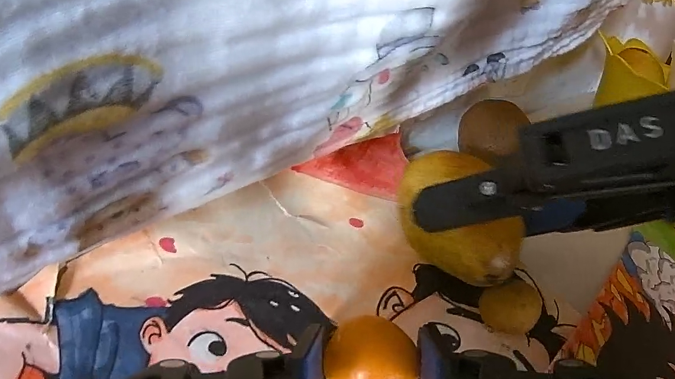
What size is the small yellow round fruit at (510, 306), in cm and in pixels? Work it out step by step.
Actual size ≈ 2.5 cm
Opposite edges: (510, 280), (510, 334)
Size in pixels = 334 - 280 = 54 px
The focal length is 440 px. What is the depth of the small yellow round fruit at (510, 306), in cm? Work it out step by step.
Depth = focal length · actual size / size in pixels = 440 · 2.5 / 54 = 20.4 cm
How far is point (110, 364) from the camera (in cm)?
13.4
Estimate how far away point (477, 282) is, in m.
0.190
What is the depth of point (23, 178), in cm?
7.2
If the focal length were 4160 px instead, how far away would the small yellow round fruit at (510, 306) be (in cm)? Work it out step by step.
Depth = focal length · actual size / size in pixels = 4160 · 2.5 / 54 = 192.6 cm
